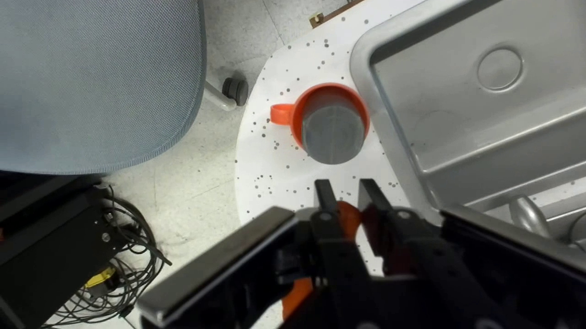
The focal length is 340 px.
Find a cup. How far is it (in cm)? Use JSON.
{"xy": [326, 118], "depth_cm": 21.6}
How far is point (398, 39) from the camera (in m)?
0.256
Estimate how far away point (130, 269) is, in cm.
103.2
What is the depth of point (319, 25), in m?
0.259
